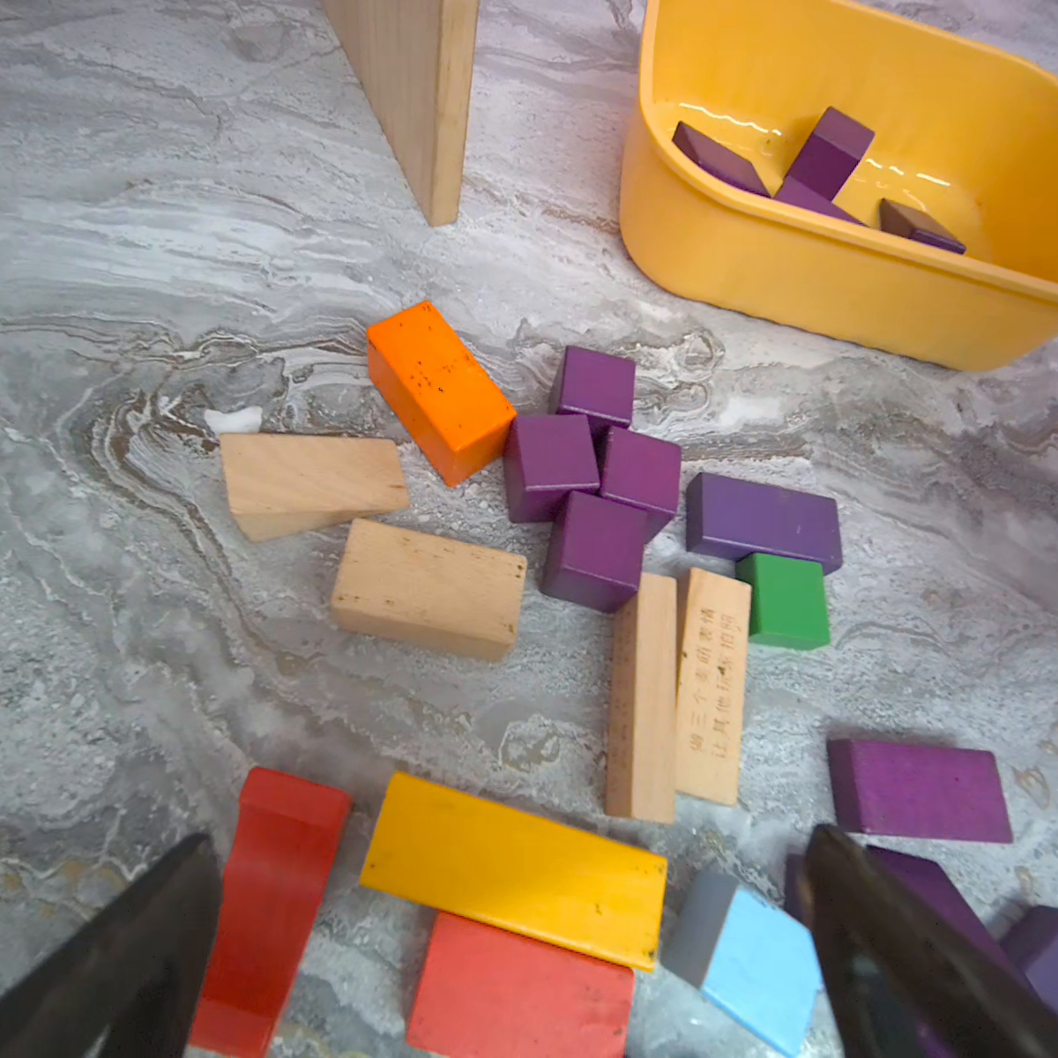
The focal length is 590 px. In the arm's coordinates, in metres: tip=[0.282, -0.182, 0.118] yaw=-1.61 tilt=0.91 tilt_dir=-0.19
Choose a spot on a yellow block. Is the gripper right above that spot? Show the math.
Yellow block: pixel (555, 894)
Spot straight below the gripper: (453, 835)
Error right in the image ≈ 0.031 m
Error up in the image ≈ -0.016 m
Image right, in the arm's axes = (cos(yaw), sin(yaw)) = (cos(-1.61), sin(-1.61)) = (-0.039, -0.999)
Image up, in the arm's axes = (-sin(yaw), cos(yaw)) = (0.999, -0.039)
Move = error right × image right + error up × image up = 0.031 × (-0.039, -0.999) + (-0.016) × (0.999, -0.039) = (-0.017, -0.030) m
New position = tip + move = (0.282, -0.182) + (-0.017, -0.030) = (0.265, -0.212) m
Distance to move = √((-0.017)² + (-0.030)²) = 0.034 m
Lined up (within 0.02 m)? 0.034 ≥ 0.02, so no
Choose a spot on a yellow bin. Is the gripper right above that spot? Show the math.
Yellow bin: pixel (820, 285)
Spot straight below the gripper: (453, 835)
Error right in the image ≈ 0.153 m
Error up in the image ≈ 0.207 m
Image right, in the arm's axes = (cos(yaw), sin(yaw)) = (cos(-1.61), sin(-1.61)) = (-0.039, -0.999)
Image up, in the arm's axes = (-sin(yaw), cos(yaw)) = (0.999, -0.039)
Move = error right × image right + error up × image up = 0.153 × (-0.039, -0.999) + 0.207 × (0.999, -0.039) = (0.201, -0.161) m
New position = tip + move = (0.282, -0.182) + (0.201, -0.161) = (0.483, -0.343) m
Distance to move = √(0.201² + (-0.161)²) = 0.258 m
Lined up (within 0.02 m)? 0.258 ≥ 0.02, so no
